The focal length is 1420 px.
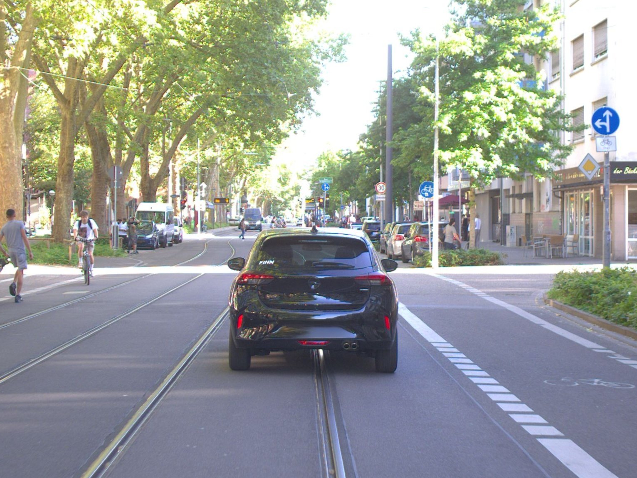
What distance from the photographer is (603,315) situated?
23500 millimetres

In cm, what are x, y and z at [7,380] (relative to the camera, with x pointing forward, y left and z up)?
(1371, 300, -135)

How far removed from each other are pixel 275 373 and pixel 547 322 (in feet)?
30.7

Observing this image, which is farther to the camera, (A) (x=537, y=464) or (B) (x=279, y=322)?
(B) (x=279, y=322)

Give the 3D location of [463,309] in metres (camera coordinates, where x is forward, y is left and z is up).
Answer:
(25.49, -2.60, -1.25)

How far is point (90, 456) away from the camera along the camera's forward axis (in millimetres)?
9239

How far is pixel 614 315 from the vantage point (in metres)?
23.2

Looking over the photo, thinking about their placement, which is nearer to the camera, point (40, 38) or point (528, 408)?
point (528, 408)

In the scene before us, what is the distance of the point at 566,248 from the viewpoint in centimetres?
5588

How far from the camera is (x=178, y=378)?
13707 millimetres

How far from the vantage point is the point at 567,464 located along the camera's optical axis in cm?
933

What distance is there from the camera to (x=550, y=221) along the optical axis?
212 ft

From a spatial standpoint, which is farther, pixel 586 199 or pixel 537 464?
pixel 586 199

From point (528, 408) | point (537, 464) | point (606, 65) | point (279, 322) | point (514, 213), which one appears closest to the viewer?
point (537, 464)

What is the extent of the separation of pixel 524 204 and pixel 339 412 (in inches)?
2454

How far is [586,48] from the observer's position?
56.8 m

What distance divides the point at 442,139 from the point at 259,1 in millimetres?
12790

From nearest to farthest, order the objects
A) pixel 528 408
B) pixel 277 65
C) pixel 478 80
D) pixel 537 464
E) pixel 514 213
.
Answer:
pixel 537 464 < pixel 528 408 < pixel 478 80 < pixel 277 65 < pixel 514 213

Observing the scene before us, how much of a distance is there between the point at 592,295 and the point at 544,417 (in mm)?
13981

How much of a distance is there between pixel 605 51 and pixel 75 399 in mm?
43395

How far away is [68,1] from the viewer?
47563 mm

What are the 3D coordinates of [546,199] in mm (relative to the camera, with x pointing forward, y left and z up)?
(65595, -10523, 1789)

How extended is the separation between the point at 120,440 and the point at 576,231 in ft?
161
